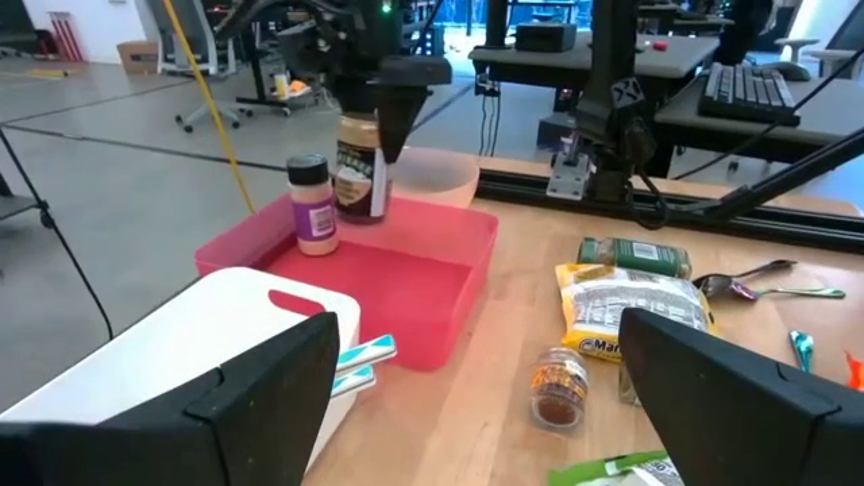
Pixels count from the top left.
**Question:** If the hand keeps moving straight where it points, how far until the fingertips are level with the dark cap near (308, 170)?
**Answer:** Approximately 372 millimetres.

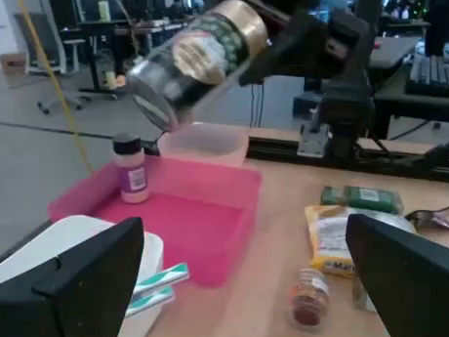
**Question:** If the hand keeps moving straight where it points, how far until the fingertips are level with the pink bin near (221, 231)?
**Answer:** Approximately 307 millimetres.

